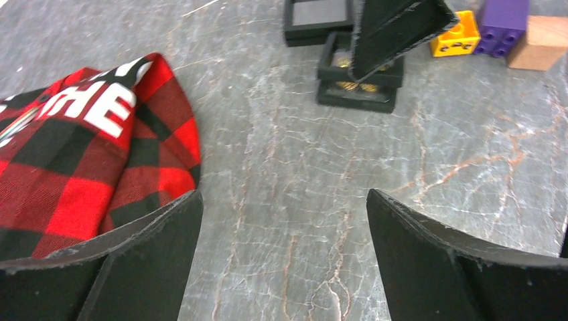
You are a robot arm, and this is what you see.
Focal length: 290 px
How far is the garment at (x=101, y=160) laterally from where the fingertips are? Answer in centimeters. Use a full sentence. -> The sideways correction needed to align the end effector with the garment at (x=101, y=160) is 13.2 cm left.
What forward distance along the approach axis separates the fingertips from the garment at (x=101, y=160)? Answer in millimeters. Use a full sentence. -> To be level with the garment at (x=101, y=160), the gripper must still advance 52 mm.
